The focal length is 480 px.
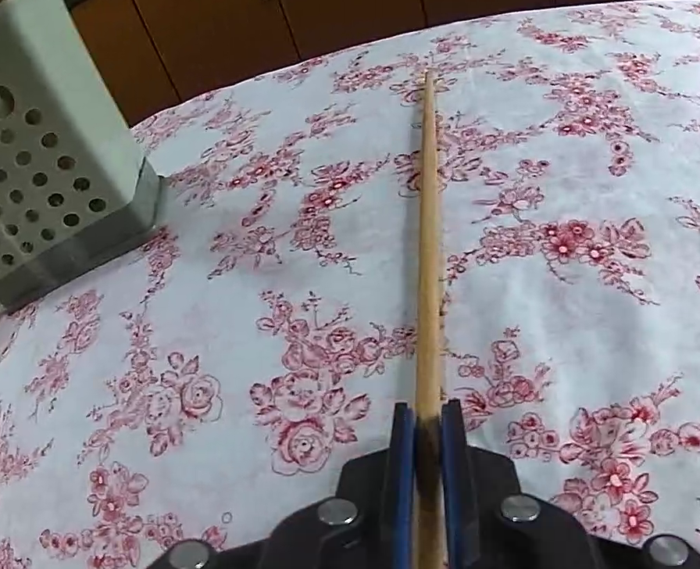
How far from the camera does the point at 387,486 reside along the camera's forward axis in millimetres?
80

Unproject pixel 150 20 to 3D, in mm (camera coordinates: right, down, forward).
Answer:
(-568, -705, 1082)

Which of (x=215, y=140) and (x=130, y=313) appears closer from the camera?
(x=130, y=313)

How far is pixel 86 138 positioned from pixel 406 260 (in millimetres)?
151

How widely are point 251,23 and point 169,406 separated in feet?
4.119

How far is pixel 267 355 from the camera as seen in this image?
158 mm

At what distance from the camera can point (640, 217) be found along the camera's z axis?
0.148 m

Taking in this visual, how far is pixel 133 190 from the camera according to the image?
0.716 ft

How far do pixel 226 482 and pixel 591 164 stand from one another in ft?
0.586

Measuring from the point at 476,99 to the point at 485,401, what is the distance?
0.537 feet

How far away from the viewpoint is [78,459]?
0.153 metres

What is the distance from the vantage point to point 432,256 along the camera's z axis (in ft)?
0.521

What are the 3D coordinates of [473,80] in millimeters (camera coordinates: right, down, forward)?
(64, -112, 240)

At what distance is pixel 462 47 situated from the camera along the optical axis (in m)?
0.272

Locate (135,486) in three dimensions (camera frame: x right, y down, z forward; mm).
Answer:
(-74, 65, 139)

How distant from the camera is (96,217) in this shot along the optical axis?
0.213 m

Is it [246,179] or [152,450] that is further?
[246,179]

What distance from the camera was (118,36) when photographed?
109.1cm

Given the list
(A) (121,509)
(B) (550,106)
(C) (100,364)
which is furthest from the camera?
(B) (550,106)

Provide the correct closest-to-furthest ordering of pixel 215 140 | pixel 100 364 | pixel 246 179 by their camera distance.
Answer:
pixel 100 364
pixel 246 179
pixel 215 140

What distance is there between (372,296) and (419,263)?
19mm

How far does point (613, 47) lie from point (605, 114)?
0.089 metres

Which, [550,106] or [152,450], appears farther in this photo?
[550,106]
